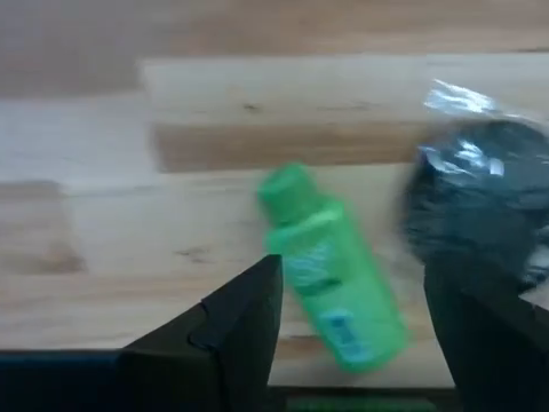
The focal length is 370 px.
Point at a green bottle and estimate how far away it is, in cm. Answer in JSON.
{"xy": [337, 284], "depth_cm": 15.2}
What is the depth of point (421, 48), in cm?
14.6
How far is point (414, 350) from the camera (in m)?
0.204
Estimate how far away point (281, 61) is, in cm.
14.3
